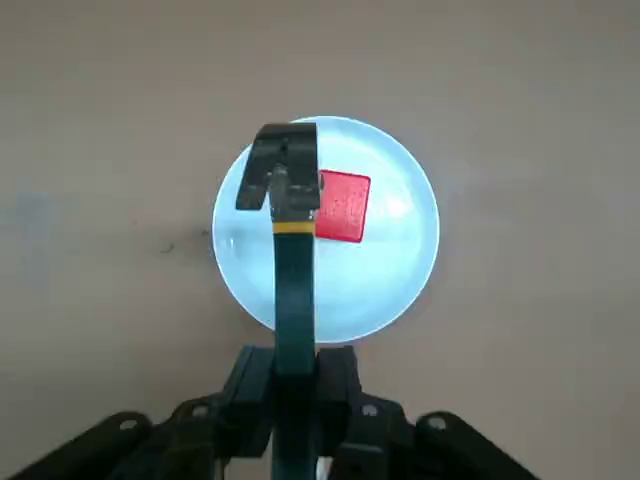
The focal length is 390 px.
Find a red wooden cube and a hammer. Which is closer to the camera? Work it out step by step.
Red wooden cube: pixel (344, 206), depth ≈ 28.4 cm
Hammer: pixel (293, 269), depth ≈ 12.2 cm
Compare the depths: 12.2 < 28.4
Answer: hammer
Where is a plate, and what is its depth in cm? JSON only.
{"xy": [391, 269], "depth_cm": 32.9}
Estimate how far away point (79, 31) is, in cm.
31.9
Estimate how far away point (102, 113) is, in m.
0.32
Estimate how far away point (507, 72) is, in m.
0.33
